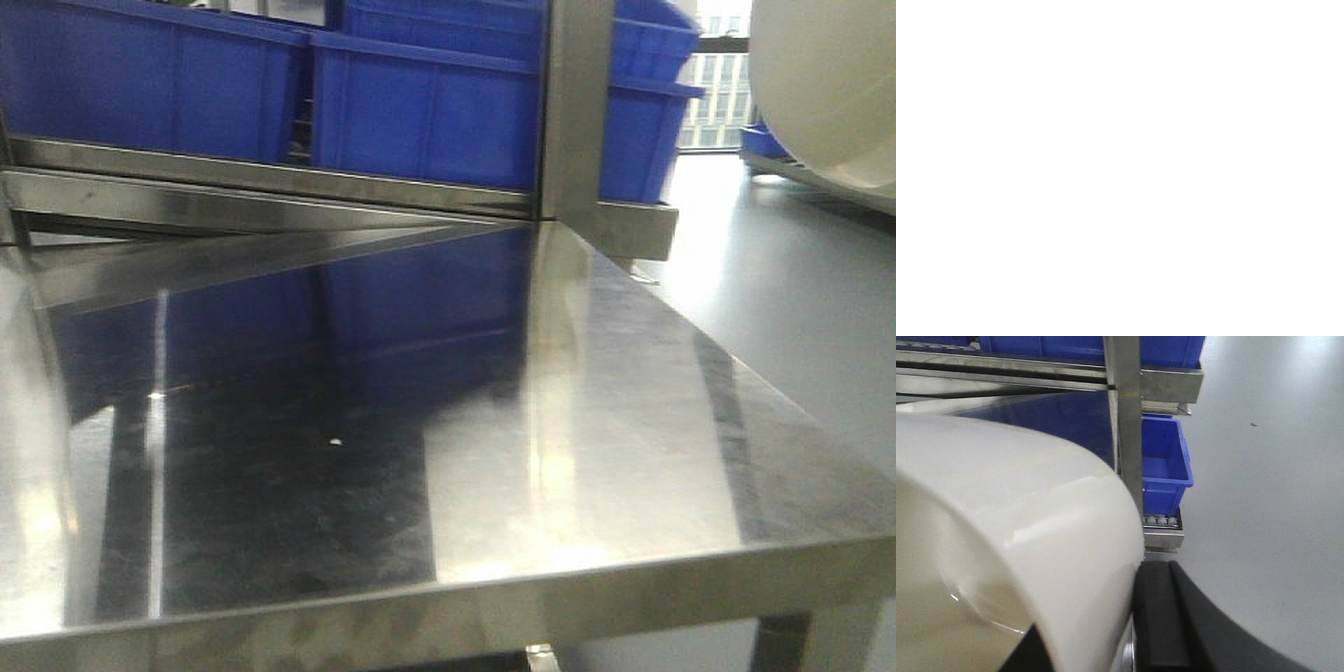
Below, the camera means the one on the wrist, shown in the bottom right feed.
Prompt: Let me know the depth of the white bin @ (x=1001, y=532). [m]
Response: 0.07 meters.

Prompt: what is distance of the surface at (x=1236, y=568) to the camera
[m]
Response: 1.23 meters.

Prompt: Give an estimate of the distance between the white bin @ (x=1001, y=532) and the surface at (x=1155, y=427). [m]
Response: 1.37 meters.

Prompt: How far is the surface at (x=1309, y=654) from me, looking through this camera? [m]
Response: 1.01 meters.

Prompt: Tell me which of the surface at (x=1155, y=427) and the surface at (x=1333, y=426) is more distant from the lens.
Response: The surface at (x=1333, y=426).

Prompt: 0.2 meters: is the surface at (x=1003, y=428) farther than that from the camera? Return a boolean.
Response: False

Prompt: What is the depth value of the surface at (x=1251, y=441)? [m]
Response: 1.71 meters.

